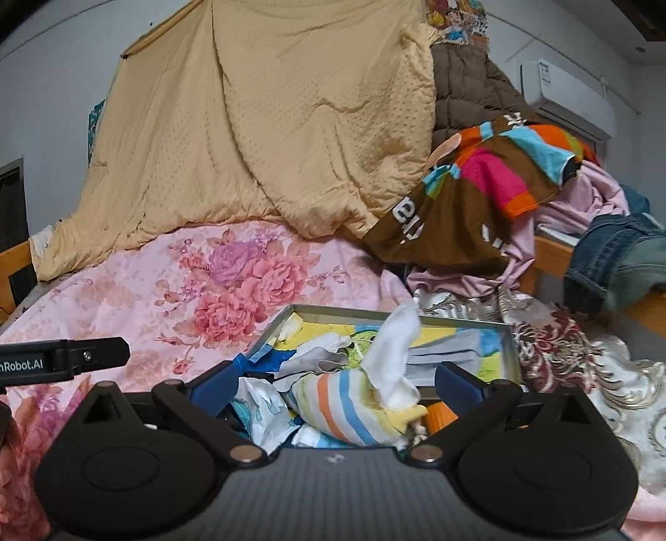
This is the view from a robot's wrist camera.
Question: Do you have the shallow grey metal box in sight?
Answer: Yes.

